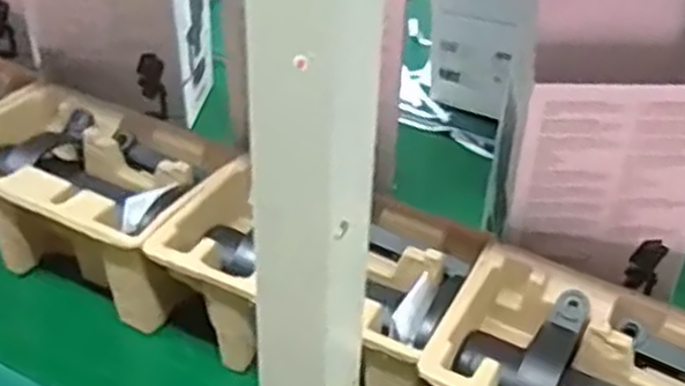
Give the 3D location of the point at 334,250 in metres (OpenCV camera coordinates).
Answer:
(-0.003, 0.024, 0.342)

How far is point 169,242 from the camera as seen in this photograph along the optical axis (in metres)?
0.611

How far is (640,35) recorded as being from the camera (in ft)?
2.174

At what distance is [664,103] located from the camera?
58.1cm

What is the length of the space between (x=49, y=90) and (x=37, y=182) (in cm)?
14.5

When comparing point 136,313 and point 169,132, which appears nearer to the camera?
point 136,313

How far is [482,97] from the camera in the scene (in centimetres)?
94.2

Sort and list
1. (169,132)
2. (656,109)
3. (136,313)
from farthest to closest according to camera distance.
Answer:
(169,132), (136,313), (656,109)

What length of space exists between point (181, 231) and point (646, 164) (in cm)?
34.7

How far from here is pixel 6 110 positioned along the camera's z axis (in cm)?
75.2

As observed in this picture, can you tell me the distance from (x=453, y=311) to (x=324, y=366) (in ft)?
0.622

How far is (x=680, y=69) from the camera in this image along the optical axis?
68.7 centimetres

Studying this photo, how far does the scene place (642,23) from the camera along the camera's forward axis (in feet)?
2.151

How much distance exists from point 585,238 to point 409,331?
172 mm

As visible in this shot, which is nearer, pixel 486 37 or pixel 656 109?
pixel 656 109

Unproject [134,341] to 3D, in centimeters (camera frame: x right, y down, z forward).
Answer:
(-18.5, 13.3, 74.9)

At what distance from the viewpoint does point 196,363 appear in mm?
733

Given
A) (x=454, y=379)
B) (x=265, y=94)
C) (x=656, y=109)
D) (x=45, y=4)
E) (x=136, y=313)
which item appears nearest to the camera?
(x=265, y=94)

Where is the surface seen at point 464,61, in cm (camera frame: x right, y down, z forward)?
(13.8, -14.7, 93.3)

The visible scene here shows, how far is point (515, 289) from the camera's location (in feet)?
1.993

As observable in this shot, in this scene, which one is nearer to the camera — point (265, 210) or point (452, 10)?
point (265, 210)

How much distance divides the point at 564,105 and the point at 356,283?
26.7cm
